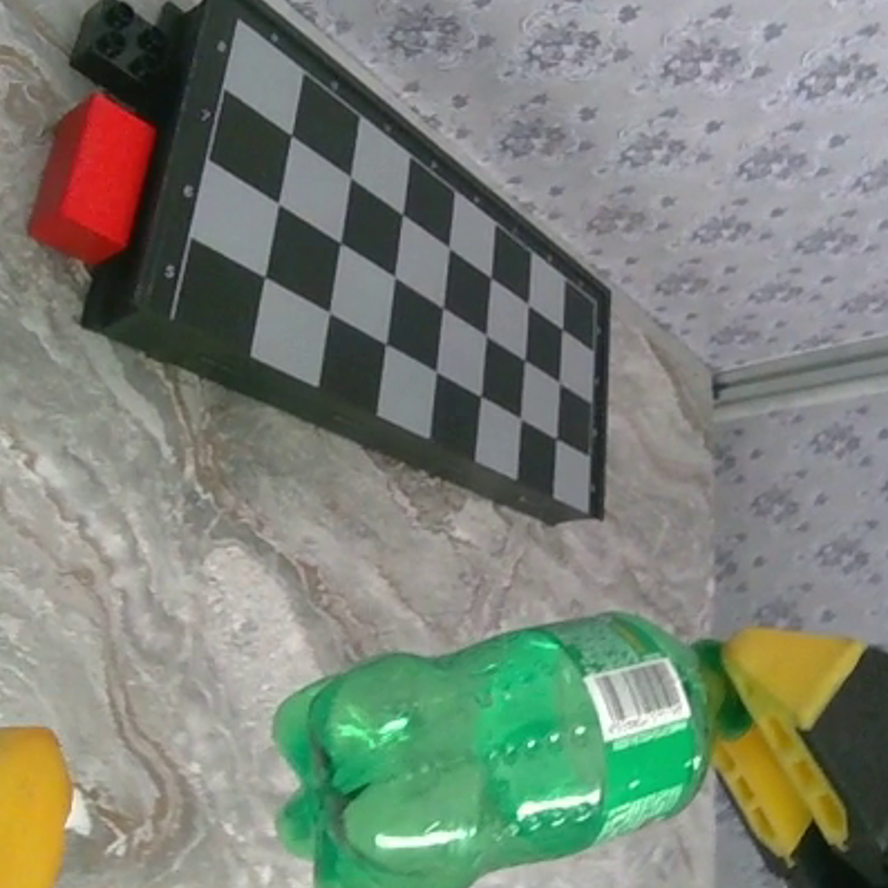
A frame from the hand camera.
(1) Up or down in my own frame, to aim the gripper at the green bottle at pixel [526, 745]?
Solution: down
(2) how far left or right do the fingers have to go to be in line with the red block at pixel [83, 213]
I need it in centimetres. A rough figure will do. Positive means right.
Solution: -16
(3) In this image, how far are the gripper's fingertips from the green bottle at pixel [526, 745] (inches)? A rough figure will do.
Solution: 5
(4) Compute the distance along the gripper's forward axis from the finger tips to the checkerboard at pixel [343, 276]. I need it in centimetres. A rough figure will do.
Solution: 36
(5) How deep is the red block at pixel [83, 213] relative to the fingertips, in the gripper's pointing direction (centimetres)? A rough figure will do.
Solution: 28
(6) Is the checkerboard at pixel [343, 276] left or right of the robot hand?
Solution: left
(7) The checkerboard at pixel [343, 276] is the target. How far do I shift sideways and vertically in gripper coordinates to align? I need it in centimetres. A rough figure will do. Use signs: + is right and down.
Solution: -8, 4
